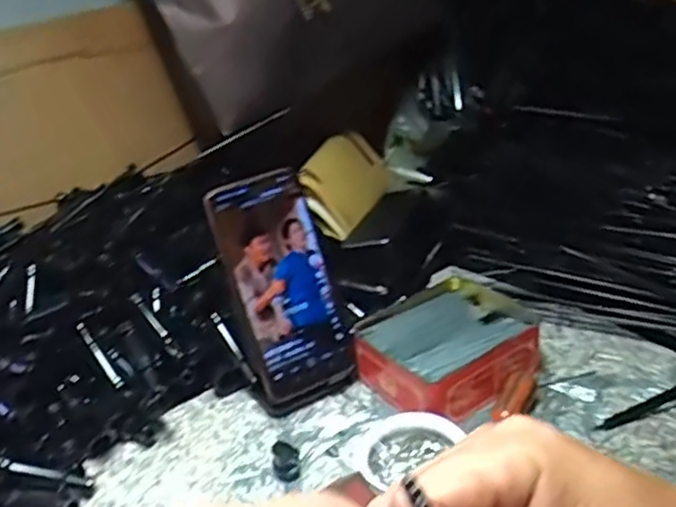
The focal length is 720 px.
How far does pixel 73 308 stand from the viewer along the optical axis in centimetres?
58.6

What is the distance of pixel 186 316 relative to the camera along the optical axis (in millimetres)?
605

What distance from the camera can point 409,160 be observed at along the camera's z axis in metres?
0.881

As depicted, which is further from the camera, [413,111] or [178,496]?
[413,111]

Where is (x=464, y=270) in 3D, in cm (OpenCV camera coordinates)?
(12.6, 1.7, 71.4)

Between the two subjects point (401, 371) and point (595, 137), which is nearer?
point (401, 371)

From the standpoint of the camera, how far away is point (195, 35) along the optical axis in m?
0.666

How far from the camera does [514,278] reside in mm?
652

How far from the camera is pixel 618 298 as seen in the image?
601 millimetres

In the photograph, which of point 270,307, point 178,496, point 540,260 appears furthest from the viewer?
point 540,260

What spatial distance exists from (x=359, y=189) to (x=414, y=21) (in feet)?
0.694

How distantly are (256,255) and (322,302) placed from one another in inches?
2.60

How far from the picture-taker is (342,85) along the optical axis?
36.21 inches

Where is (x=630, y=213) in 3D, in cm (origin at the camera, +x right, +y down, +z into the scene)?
(25.3, -3.5, 62.0)

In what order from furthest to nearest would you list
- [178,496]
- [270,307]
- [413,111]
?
[413,111], [270,307], [178,496]

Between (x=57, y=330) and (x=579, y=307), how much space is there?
440 millimetres

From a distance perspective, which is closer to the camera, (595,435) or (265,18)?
(595,435)

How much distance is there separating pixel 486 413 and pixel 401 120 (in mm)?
450

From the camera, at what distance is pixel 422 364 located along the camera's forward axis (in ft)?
1.784

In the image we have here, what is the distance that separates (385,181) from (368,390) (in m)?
0.339

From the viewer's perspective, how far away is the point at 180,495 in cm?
49.8

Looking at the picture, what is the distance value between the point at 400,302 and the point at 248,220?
151 millimetres

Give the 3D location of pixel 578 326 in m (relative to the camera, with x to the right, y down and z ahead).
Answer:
(0.208, 0.064, 0.622)
